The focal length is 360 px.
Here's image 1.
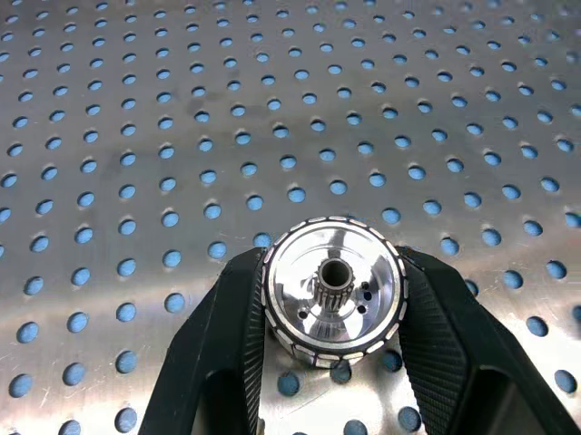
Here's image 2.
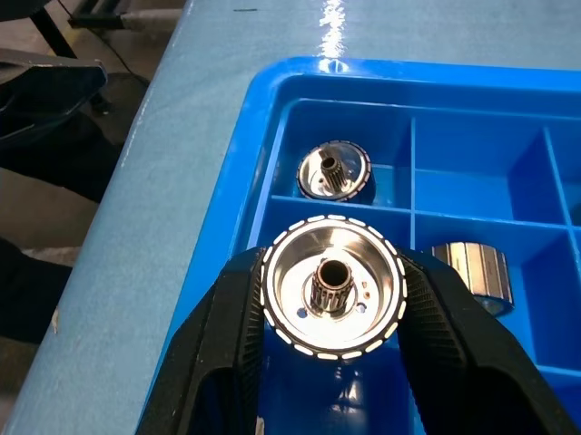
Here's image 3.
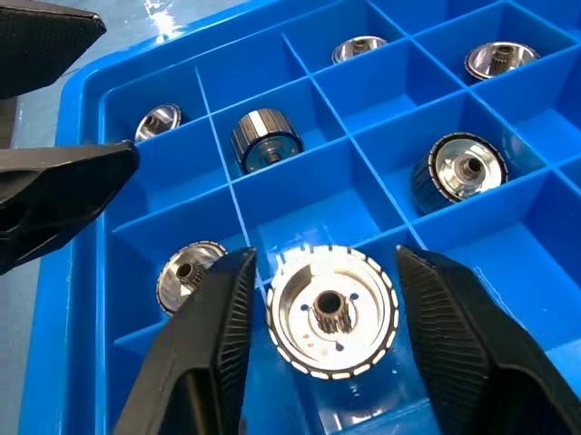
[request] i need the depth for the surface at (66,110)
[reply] 18.8 centimeters
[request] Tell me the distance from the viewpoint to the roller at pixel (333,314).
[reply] 10.5 centimeters
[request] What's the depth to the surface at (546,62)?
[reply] 16.0 centimeters
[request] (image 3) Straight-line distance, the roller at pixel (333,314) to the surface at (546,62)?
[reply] 15.2 centimeters
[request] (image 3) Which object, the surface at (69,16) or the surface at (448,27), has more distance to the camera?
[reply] The surface at (448,27)
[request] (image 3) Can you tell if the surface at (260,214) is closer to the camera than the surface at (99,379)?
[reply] No
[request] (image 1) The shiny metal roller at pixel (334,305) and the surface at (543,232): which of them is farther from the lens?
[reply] The surface at (543,232)
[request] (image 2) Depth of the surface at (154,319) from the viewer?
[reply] 16.6 centimeters
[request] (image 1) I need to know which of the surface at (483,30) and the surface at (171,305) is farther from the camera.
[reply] The surface at (483,30)
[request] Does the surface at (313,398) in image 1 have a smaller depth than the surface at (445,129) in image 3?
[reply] Yes
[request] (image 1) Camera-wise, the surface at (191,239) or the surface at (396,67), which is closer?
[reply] The surface at (191,239)
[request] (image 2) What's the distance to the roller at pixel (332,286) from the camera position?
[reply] 8.1 centimeters
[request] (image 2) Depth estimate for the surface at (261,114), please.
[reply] 14.9 centimeters
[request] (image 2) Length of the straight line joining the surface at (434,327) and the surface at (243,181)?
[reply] 8.3 centimeters
